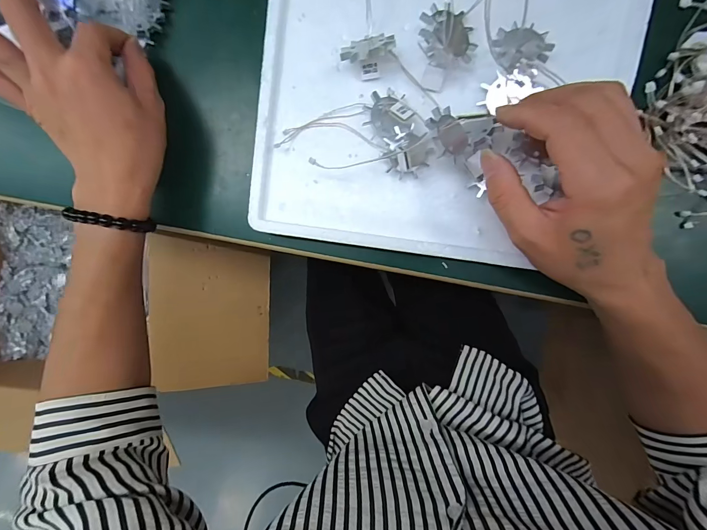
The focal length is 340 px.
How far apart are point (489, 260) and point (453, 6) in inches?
7.51

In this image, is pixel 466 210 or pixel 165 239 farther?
pixel 165 239

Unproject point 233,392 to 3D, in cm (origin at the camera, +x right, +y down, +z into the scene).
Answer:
(-36.7, 39.0, 100.2)

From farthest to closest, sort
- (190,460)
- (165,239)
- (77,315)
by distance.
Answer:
(190,460)
(165,239)
(77,315)

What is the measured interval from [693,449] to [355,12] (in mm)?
438

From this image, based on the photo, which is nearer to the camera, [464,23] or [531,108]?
[531,108]

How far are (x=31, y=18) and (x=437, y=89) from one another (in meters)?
0.283

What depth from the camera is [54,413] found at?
0.249 meters

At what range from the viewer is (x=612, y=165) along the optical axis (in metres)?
0.182

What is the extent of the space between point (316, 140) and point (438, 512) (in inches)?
12.19

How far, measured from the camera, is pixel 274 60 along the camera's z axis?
27.5 cm

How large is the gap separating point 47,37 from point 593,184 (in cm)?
35.3

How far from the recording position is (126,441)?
25.7 centimetres

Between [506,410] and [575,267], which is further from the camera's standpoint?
[506,410]

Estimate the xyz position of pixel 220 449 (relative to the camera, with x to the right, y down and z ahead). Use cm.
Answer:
(-39.4, 54.3, 95.9)

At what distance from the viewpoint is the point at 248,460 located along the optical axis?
3.249 ft

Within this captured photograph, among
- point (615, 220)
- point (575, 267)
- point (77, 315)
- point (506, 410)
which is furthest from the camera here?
point (506, 410)

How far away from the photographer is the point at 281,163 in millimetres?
285

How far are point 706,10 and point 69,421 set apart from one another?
1.834ft

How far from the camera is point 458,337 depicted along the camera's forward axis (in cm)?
45.1

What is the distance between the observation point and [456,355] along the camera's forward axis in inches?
17.14

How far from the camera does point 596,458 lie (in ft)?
2.547

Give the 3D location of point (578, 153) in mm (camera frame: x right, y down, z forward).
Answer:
(119, -59, 186)
